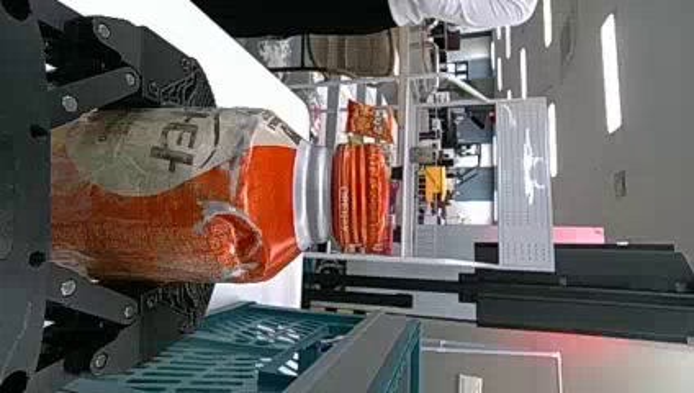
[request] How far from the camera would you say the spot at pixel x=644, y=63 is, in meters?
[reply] around 3.308 meters
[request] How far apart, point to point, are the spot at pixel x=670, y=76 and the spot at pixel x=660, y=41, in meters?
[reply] around 0.388 meters
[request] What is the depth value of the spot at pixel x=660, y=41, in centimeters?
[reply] around 310.2 centimeters
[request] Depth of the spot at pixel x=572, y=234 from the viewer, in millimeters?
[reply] around 1873 millimeters
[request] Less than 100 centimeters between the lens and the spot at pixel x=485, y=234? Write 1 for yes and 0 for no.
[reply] 0
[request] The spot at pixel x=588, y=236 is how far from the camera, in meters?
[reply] around 1.857 meters
